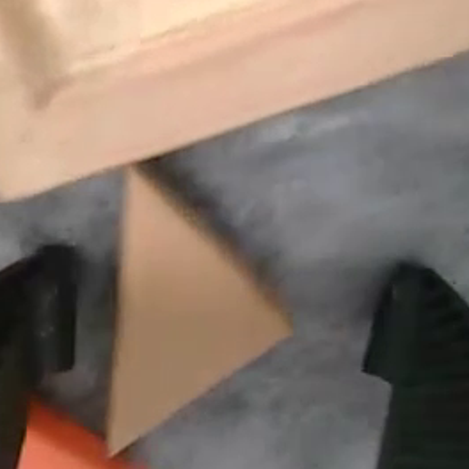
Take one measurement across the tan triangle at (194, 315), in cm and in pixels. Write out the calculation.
True size ≈ 2.4 cm
Edges: (117, 310), (289, 322)
Apparent size = √((289 − 117)² + (322 − 310)²) = 172 px
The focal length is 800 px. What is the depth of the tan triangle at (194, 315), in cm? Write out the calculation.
Depth = focal length × true size ÷ apparent size = 800 × 2.4 ÷ 172 = 11.2 cm
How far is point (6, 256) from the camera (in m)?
0.116
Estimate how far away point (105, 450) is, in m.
0.131
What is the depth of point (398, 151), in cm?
10.8
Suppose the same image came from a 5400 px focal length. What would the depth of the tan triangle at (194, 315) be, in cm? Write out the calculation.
Depth = focal length × true size ÷ apparent size = 5400 × 2.4 ÷ 172 = 75.3 cm
